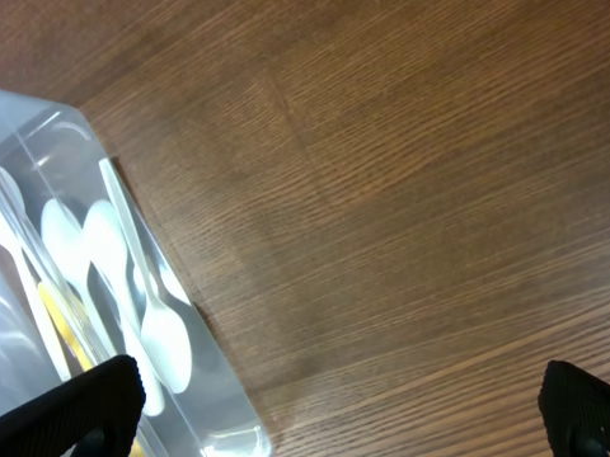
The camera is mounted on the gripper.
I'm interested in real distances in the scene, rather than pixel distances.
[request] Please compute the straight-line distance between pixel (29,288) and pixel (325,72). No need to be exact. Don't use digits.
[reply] twenty-seven centimetres
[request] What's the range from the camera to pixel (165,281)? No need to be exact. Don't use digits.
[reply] thirty centimetres
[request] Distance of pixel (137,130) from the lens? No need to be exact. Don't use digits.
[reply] twenty-nine centimetres
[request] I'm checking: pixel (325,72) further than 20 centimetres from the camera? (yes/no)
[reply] yes
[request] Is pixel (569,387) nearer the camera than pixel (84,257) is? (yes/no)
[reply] yes
